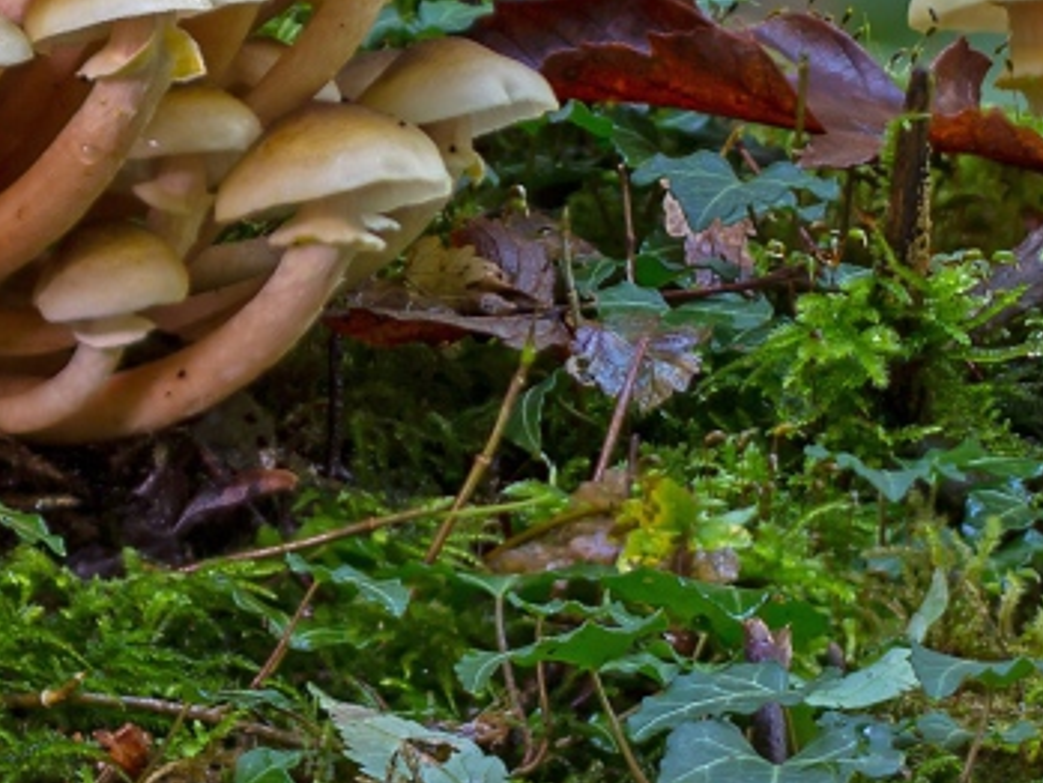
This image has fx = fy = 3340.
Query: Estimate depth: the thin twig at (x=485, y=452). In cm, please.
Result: around 48.5 cm
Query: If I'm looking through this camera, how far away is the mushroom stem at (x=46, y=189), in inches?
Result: around 19.4 in
